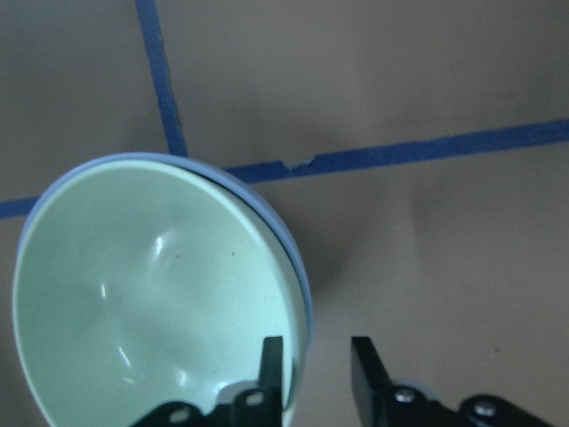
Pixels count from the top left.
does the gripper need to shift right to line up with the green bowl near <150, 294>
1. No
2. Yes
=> 1.
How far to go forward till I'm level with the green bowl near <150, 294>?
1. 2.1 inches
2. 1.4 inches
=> 1.
